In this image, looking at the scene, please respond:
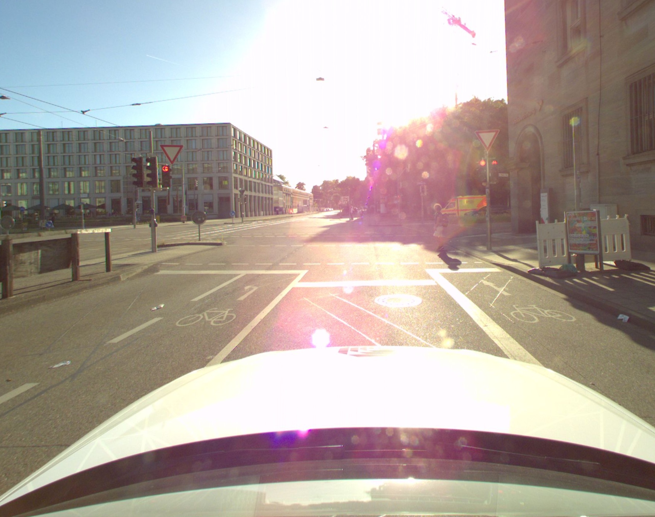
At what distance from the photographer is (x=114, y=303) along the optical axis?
6693mm

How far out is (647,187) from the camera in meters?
8.48

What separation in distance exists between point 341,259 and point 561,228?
20.5ft

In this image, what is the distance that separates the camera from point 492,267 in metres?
8.99

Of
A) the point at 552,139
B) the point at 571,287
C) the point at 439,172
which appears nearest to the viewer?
the point at 571,287

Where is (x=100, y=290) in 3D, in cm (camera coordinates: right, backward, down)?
(-452, -788, 59)

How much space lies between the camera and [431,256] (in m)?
11.5

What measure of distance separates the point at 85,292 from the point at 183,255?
18.4 feet

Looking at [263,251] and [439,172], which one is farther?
[439,172]

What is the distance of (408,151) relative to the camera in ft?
162

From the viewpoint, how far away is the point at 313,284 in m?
7.65

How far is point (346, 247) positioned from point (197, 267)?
20.0 ft

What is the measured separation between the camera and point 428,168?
1753 inches

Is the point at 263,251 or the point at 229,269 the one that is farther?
the point at 263,251

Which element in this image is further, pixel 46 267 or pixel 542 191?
pixel 542 191

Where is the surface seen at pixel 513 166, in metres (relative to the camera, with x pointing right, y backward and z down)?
(9.22, -16.44, -4.48)

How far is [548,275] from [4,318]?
934cm

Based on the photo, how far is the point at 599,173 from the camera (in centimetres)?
1023

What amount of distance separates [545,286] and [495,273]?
1565mm

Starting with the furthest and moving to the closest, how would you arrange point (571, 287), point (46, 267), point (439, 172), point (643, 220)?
1. point (439, 172)
2. point (643, 220)
3. point (46, 267)
4. point (571, 287)

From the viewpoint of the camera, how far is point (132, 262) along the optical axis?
11.7 metres

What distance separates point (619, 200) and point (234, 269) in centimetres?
1118

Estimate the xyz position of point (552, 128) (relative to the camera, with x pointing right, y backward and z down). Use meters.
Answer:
(8.90, -12.79, -5.04)
